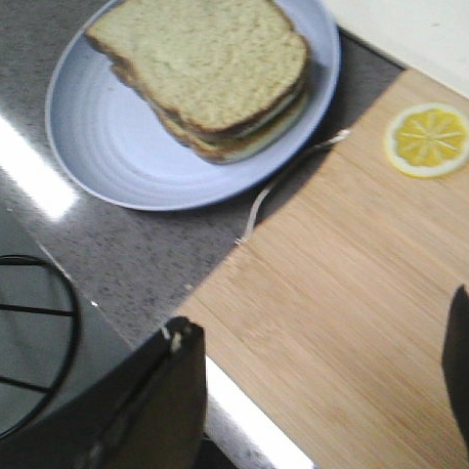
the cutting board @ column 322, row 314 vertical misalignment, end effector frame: down by 0.09 metres
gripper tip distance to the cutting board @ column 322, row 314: 0.19 metres
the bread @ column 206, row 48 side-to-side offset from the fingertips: left by 0.08 metres
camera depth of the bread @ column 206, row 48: 0.35 metres
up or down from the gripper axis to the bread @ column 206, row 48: up
